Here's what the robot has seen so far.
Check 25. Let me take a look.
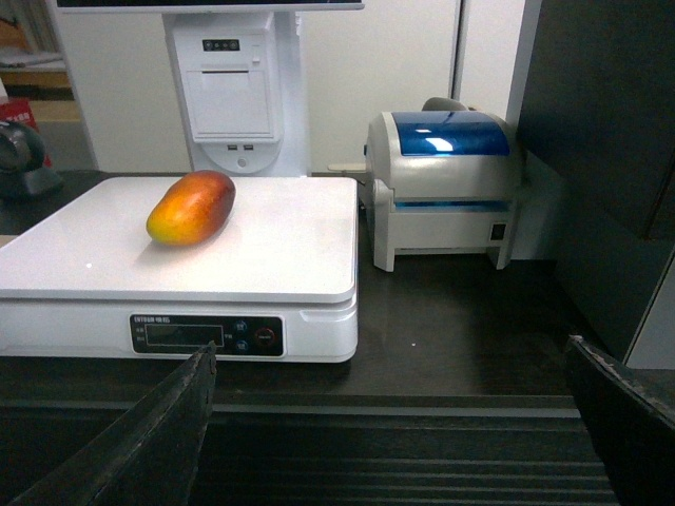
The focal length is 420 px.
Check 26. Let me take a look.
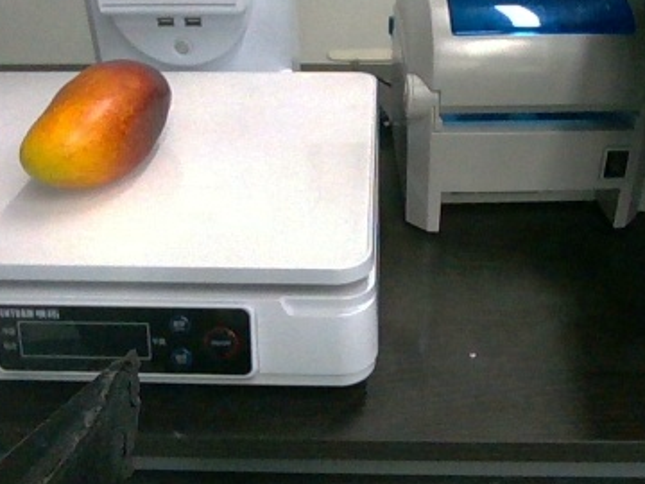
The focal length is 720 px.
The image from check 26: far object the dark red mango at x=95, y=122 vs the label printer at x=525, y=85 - the label printer
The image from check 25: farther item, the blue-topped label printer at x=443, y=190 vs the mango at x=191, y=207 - the blue-topped label printer
